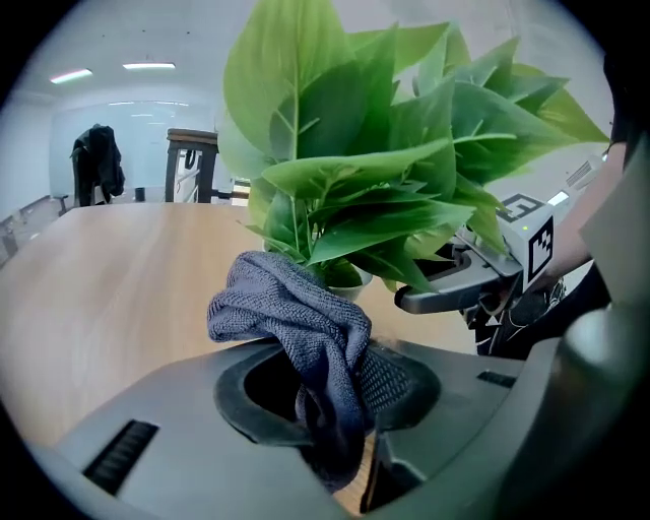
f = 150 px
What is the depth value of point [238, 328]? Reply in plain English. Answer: The camera is 0.075 meters from point [238, 328].
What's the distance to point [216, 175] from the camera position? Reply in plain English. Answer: Point [216, 175] sits about 0.515 meters away.
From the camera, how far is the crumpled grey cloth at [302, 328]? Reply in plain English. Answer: I'd estimate 0.079 meters.
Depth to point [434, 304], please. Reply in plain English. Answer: 0.108 meters or so.
